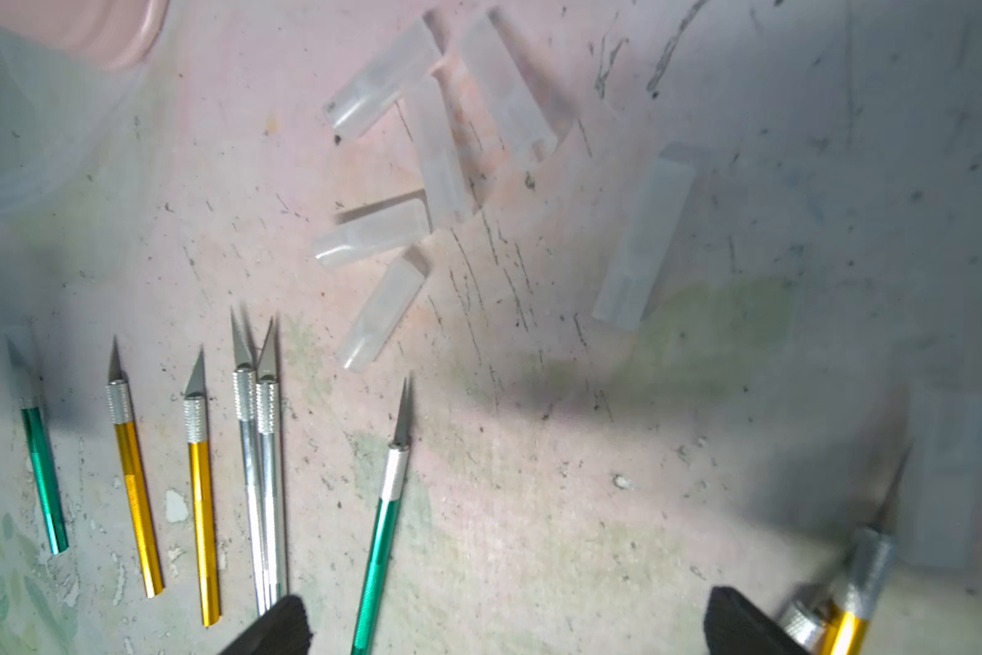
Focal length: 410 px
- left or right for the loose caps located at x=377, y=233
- Left
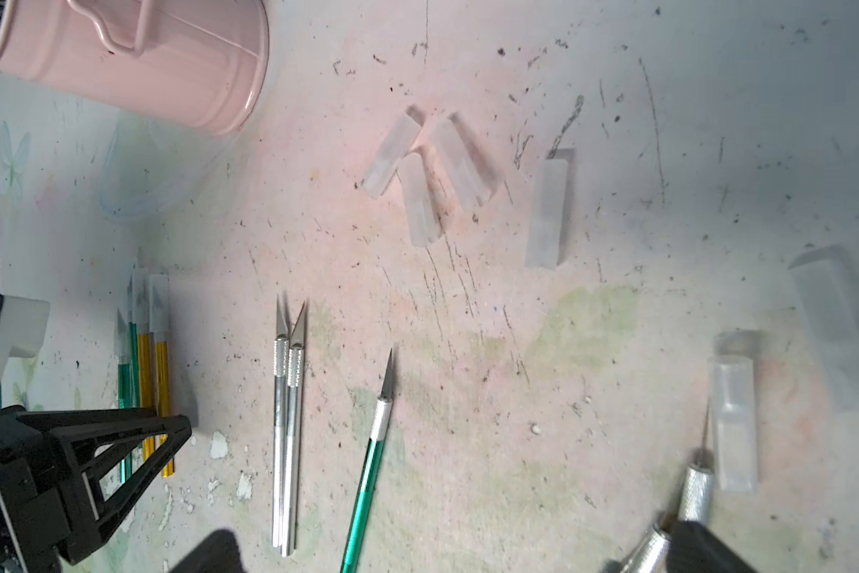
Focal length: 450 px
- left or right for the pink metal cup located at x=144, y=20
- Left
